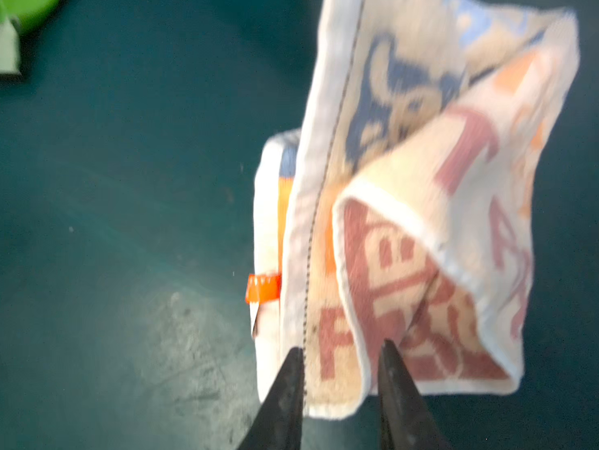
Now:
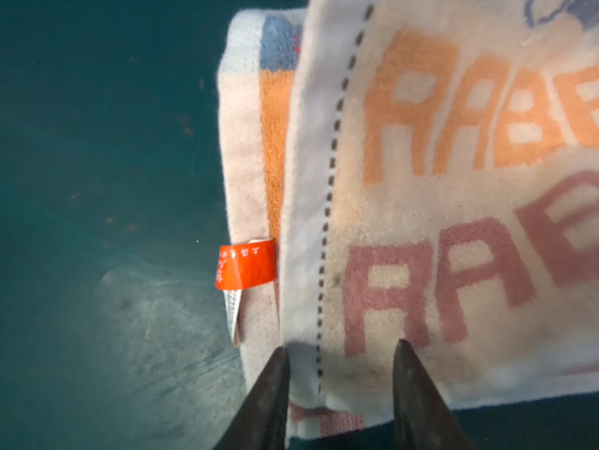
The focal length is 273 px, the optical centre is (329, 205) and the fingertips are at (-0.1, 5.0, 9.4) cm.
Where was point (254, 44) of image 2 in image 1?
[276, 158]
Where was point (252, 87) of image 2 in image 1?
[274, 186]
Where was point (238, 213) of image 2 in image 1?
[260, 256]
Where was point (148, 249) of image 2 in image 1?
[201, 277]
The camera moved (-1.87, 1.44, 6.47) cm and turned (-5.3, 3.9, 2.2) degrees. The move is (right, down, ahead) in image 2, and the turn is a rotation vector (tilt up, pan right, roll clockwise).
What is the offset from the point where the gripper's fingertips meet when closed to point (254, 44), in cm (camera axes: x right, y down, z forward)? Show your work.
Same point in image 1: (276, 158)
Lens distortion: small
Without the rotation = (276, 158) rotated by (5.3, -3.9, -2.2) degrees = (253, 133)
Disparity in y = 133 − 44 = 89 px
Pixels from centre = 133 − 205 = -72 px
Depth = (focal length × move down − pixels from centre × move ahead) ÷ disparity = (273 × 1.44 − (-72) × 6.47) ÷ 89 = (393.12 − (-465.84)) ÷ 89 = 858.96 ÷ 89 = 9.7 cm
Right of the camera ≈ -2.7 cm
Down from the camera ≈ -5.3 cm
From the fingertips = (right, down, depth) − fingertips = (-2.7, -5.3, 9.7) − (-0.1, 5.0, 9.4) = (-2.6, -10.3, 0.3) cm
If I closed now, would that point be between the fingertips? no
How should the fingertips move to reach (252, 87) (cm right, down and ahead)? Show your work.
Same point in image 1: (274, 186)
Lens distortion: small, but non-square pixels can throw off triangulation
Depth ≈ 10.5 cm
Right of the camera ≈ -3.0 cm
Down from the camera ≈ -4.2 cm
From the fingertips = (right, down, depth) − fingertips = (-3.0, -4.2, 10.5) − (-0.1, 5.0, 9.4) = (-2.9, -9.2, 1.1) cm
If I closed now, would that point be between the fingertips? no
